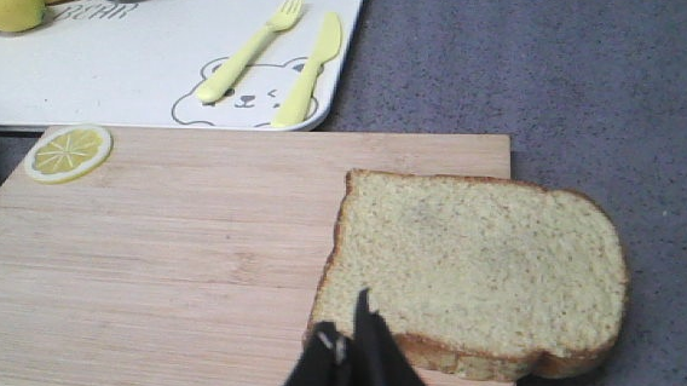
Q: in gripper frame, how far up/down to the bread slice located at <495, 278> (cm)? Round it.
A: For the arm to point straight at the bread slice located at <495, 278>, its up/down shift in the tool frame is 6 cm down.
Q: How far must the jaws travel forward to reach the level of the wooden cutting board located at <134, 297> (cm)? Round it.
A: The wooden cutting board located at <134, 297> is 18 cm ahead.
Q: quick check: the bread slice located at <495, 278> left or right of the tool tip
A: It's right for the bread slice located at <495, 278>.
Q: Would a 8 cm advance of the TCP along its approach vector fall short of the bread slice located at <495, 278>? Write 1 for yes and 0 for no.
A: 1
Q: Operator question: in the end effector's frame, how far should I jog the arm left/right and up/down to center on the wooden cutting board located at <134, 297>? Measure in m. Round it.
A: The sideways and vertical offset from the gripper's axis to the wooden cutting board located at <134, 297> is 0.11 m left and 0.09 m down.
